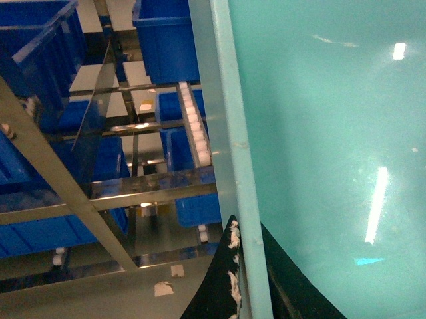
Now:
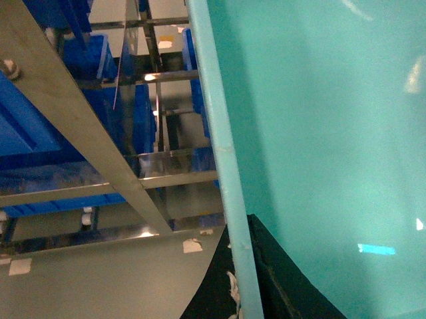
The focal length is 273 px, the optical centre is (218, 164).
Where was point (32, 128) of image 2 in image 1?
[9, 162]
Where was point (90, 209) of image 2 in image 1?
[62, 250]
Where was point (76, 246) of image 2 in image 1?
[45, 286]
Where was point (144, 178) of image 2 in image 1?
[95, 200]
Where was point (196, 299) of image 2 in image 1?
on the gripper
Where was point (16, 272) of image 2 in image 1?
out of view
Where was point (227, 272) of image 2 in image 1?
on the gripper
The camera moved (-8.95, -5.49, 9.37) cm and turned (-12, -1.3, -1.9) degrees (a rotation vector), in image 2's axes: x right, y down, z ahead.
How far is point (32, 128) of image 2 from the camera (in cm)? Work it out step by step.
Match in image 1: (9, 162)
Lens distortion: small
Without the rotation = (9, 162) rotated by (12, 1.3, 1.9) degrees = (14, 97)
Parallax in y = 97 - 128 = -31 px
Pixels from centre = 97 - 164 = -67 px
Depth = (focal length * move down - pixels from centre * move ahead) / parallax = (273 * (-5.49) - (-67) * 9.37) / (-31) = (-1498.77 - (-627.79)) / (-31) = -870.98 / (-31) = 28.1 cm
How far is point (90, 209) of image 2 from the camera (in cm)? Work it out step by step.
Match in image 1: (62, 250)
Lens distortion: small
Without the rotation = (62, 250) rotated by (12, 1.3, 1.9) degrees = (74, 185)
Parallax in y = 185 - 209 = -24 px
Pixels from centre = 185 - 164 = 21 px
Depth = (focal length * move down - pixels from centre * move ahead) / parallax = (273 * (-5.49) - 21 * 9.37) / (-24) = (-1498.77 - 196.77) / (-24) = -1695.54 / (-24) = 70.6 cm
